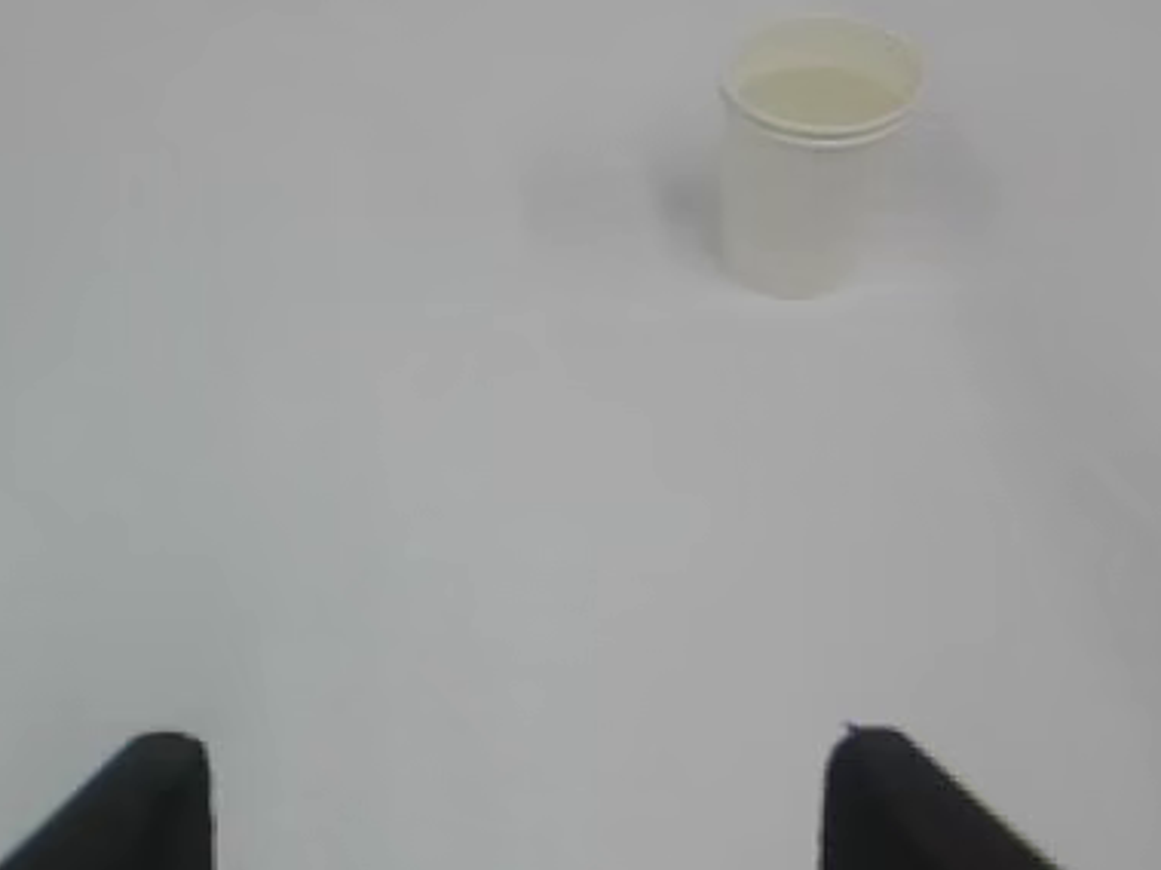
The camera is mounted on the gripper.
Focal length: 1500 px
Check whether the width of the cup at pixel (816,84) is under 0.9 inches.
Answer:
no
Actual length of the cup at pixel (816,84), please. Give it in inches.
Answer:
4.1 inches
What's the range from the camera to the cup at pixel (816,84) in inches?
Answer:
22.3 inches
